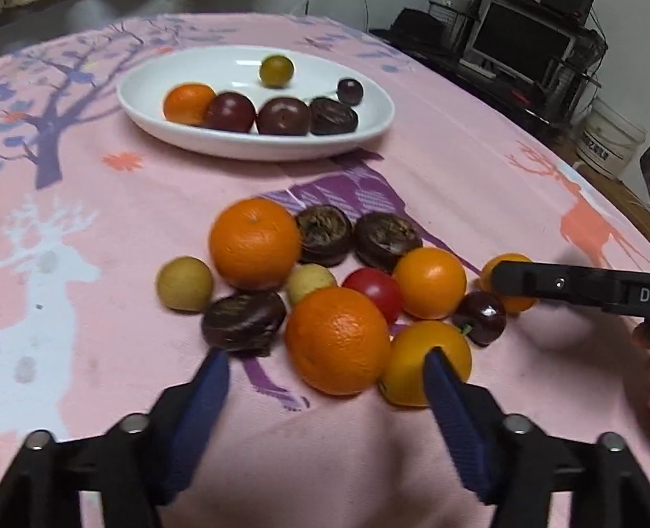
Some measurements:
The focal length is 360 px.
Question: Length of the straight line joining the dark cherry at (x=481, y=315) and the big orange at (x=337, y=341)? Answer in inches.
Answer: 3.5

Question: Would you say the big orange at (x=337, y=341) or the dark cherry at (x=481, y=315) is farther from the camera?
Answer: dark cherry

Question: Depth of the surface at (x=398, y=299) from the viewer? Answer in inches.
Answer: 6.5

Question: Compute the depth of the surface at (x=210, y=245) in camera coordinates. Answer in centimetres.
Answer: 16.2

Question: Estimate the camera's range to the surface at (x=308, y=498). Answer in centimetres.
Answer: 11.3

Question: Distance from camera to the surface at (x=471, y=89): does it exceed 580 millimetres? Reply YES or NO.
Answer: YES

